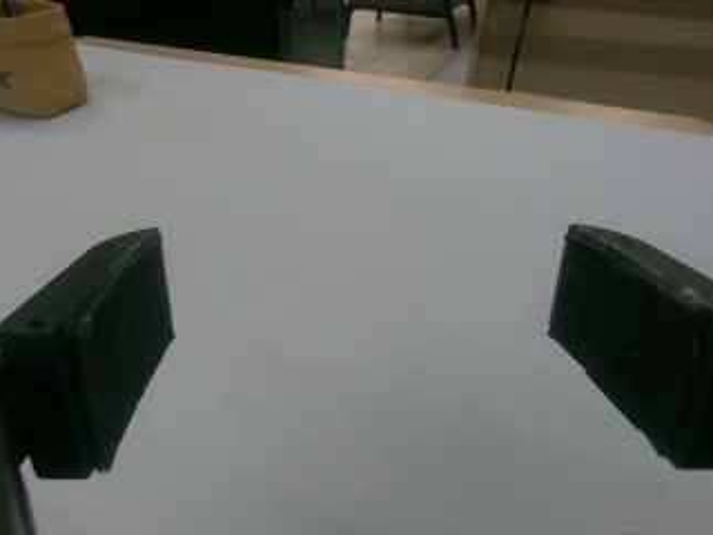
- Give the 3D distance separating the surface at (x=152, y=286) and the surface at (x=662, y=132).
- Best guess: 40.9 centimetres.
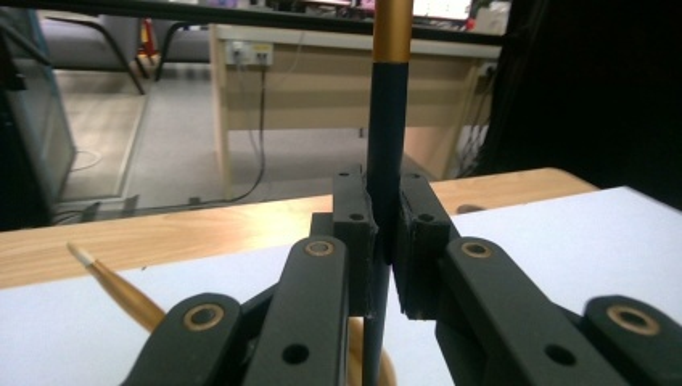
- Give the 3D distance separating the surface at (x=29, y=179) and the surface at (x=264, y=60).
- Best guess: 85.8 centimetres.
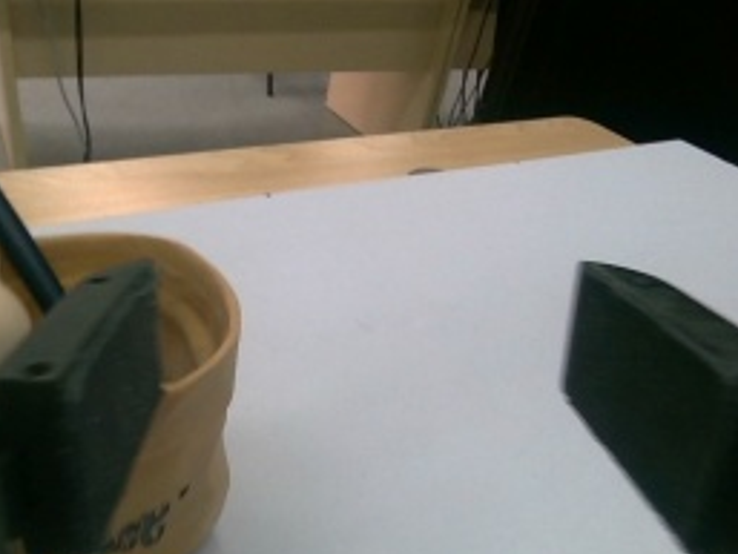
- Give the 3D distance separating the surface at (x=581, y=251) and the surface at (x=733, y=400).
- Best guess: 31.2 centimetres.
